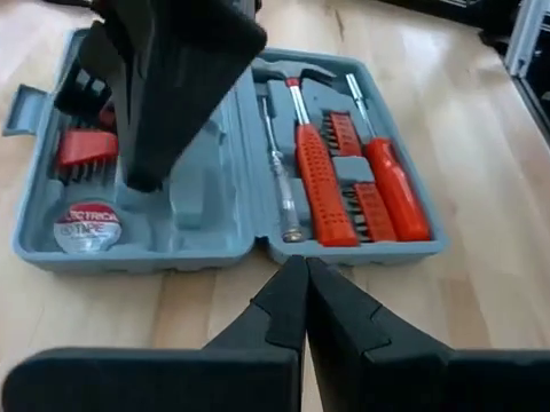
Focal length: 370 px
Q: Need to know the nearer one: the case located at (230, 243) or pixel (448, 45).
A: The case located at (230, 243), I think.
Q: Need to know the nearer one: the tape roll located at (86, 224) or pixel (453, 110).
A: The tape roll located at (86, 224), I think.
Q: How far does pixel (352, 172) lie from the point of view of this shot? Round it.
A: It's 26 cm away.
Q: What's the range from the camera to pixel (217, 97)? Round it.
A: Roughly 16 cm.
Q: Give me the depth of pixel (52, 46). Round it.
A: Depth: 30 cm.
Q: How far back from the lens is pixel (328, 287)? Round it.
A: 8 cm.
